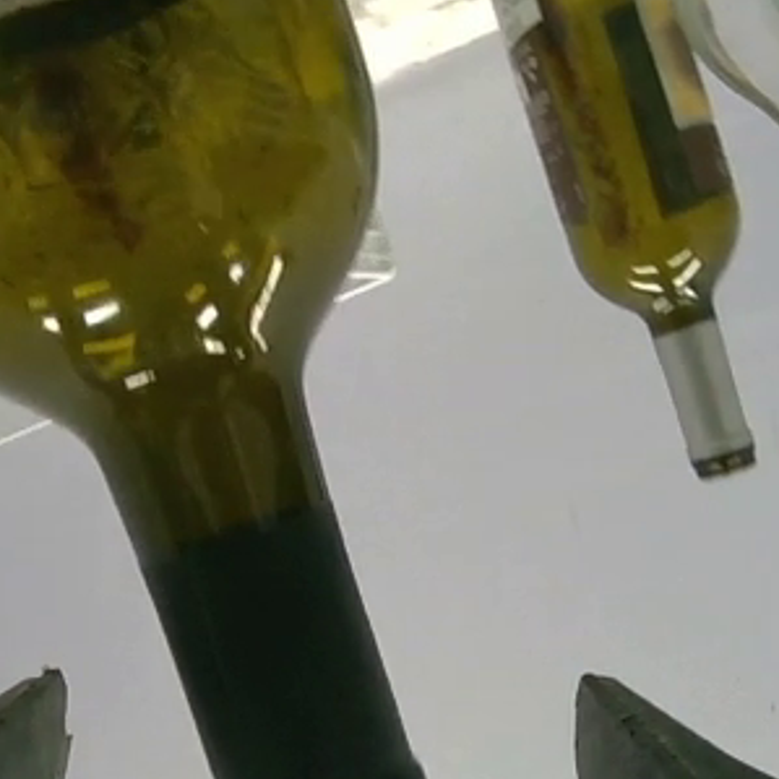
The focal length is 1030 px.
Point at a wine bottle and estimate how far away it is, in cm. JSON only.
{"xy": [600, 56], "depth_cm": 42.2}
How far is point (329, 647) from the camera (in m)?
0.140
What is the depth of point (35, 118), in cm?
11.5
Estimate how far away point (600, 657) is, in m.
0.731
